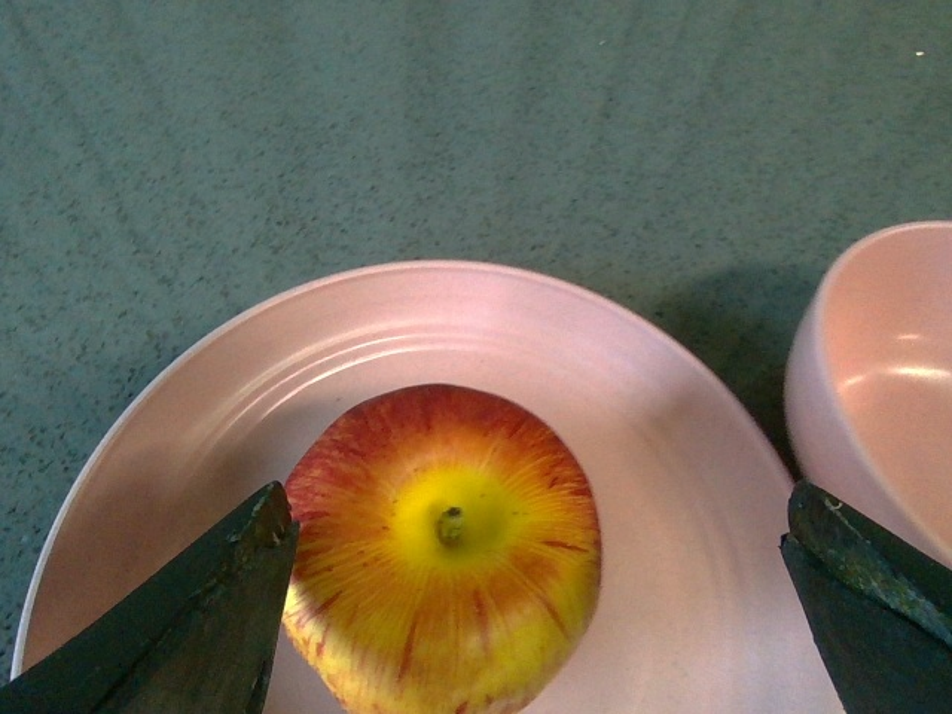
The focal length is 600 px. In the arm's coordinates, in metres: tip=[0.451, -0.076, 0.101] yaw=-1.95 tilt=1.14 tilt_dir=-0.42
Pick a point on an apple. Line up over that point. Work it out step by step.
Apple: pixel (448, 571)
Spot straight below the gripper: (515, 517)
Gap right in the picture ≈ -0.012 m
Gap up in the picture ≈ -0.010 m
Picture right, in the arm's axes = (cos(yaw), sin(yaw)) = (cos(-1.95), sin(-1.95)) = (-0.370, -0.929)
Picture up, in the arm's axes = (-sin(yaw), cos(yaw)) = (0.929, -0.370)
Move = gap right * picture right + gap up * picture up = -0.012 * (-0.370, -0.929) + (-0.010) * (0.929, -0.370) = (-0.005, 0.015) m
Goal = tip + move = (0.451, -0.076) + (-0.005, 0.015) = (0.446, -0.061) m
Length of the move = sqrt((-0.005)^2 + 0.015^2) = 0.016 m
Lined up before the move (within 0.02 m)? 0.016 < 0.02, so yes
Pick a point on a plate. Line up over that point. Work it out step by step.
Plate: pixel (699, 621)
Spot straight below the gripper: (515, 517)
Gap right in the picture ≈ 0.061 m
Gap up in the picture ≈ -0.005 m
Picture right, in the arm's axes = (cos(yaw), sin(yaw)) = (cos(-1.95), sin(-1.95)) = (-0.370, -0.929)
Picture up, in the arm's axes = (-sin(yaw), cos(yaw)) = (0.929, -0.370)
Move = gap right * picture right + gap up * picture up = 0.061 * (-0.370, -0.929) + (-0.005) * (0.929, -0.370) = (-0.027, -0.055) m
Goal = tip + move = (0.451, -0.076) + (-0.027, -0.055) = (0.424, -0.131) m
Length of the move = sqrt((-0.027)^2 + (-0.055)^2) = 0.061 m
Lined up before the move (within 0.02 m)? 0.061 >= 0.02, so no
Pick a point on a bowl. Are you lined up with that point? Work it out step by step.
Bowl: pixel (867, 390)
Spot straight below the gripper: (515, 517)
Gap right in the picture ≈ 0.142 m
Gap up in the picture ≈ 0.076 m
Picture right, in the arm's axes = (cos(yaw), sin(yaw)) = (cos(-1.95), sin(-1.95)) = (-0.370, -0.929)
Picture up, in the arm's axes = (-sin(yaw), cos(yaw)) = (0.929, -0.370)
Move = gap right * picture right + gap up * picture up = 0.142 * (-0.370, -0.929) + 0.076 * (0.929, -0.370) = (0.018, -0.160) m
Goal = tip + move = (0.451, -0.076) + (0.018, -0.160) = (0.469, -0.236) m
Length of the move = sqrt(0.018^2 + (-0.160)^2) = 0.161 m
Lined up (within 0.02 m)? 0.161 >= 0.02, so no
